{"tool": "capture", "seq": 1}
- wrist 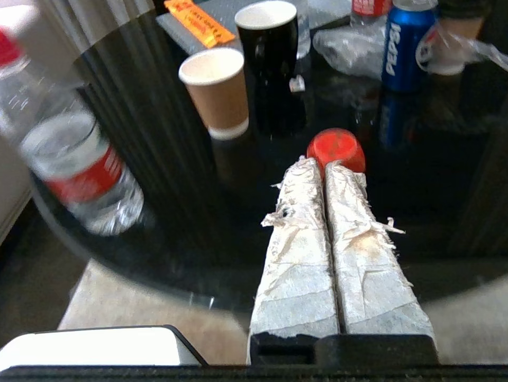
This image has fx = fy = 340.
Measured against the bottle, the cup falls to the right in the image.
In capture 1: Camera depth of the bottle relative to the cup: closer.
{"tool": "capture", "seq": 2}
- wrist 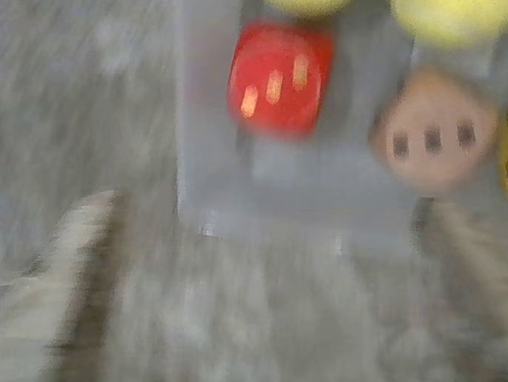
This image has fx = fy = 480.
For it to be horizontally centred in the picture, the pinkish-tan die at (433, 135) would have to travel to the left.
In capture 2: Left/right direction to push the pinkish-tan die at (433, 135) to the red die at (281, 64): left.
